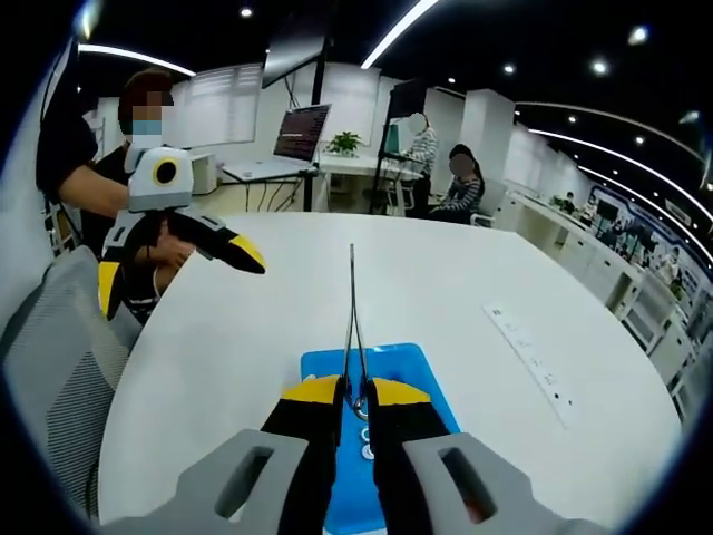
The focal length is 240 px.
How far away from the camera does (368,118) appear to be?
3.775m

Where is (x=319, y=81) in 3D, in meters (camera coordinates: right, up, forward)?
(-0.155, 0.756, 0.700)

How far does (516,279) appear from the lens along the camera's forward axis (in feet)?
1.689

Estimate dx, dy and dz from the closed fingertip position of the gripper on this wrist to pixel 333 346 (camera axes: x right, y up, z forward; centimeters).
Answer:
(-3.5, -3.2, 16.3)

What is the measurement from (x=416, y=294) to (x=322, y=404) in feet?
1.139

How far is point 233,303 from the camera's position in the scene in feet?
1.060

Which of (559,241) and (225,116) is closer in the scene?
(559,241)

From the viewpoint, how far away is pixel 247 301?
33.5 cm

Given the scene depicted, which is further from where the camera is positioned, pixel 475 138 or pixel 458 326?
pixel 475 138

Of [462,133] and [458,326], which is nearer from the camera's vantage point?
[458,326]

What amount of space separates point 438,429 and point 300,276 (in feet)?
1.226

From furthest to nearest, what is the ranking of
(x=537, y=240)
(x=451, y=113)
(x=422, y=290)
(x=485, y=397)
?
(x=451, y=113) → (x=537, y=240) → (x=422, y=290) → (x=485, y=397)

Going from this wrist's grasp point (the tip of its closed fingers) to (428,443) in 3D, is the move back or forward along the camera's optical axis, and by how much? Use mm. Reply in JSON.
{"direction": "back", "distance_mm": 72}

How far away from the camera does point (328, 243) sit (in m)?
0.535

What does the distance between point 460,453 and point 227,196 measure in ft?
13.190

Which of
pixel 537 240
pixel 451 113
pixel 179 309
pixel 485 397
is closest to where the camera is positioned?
pixel 485 397

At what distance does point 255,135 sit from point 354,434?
463.5cm

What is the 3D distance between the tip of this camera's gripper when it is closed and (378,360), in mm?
114

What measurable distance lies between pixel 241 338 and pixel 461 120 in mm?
5131

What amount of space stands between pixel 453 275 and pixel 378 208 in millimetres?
2039

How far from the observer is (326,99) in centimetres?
342.1

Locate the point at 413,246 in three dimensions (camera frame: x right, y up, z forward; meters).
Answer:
(0.140, 0.064, 0.582)

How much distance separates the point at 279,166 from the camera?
2.542ft

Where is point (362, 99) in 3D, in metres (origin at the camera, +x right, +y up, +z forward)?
(0.082, 3.235, 3.556)

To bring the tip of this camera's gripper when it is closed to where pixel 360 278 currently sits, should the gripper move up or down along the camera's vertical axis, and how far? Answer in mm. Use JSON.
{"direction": "up", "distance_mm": 51}

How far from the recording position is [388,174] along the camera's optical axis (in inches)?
81.00

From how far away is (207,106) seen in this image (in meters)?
2.865
